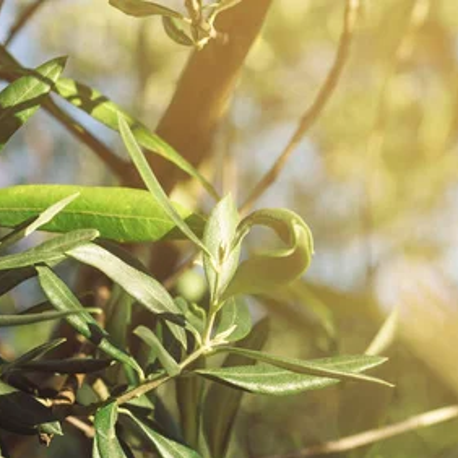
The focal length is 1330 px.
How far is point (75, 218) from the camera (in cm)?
34.3
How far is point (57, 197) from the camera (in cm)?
34.1
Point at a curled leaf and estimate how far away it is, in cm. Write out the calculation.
Location: (273, 260)
Edge pixels: (246, 294), (299, 216)
Size in the image = √((299 − 246)² + (294 − 216)²) = 94 px
Real size ≈ 2.5 cm
Depth = focal length × real size ÷ size in the image = 1330 × 2.5 ÷ 94 = 35.4 cm
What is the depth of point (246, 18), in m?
0.388
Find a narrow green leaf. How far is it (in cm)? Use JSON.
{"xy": [77, 215], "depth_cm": 34.3}
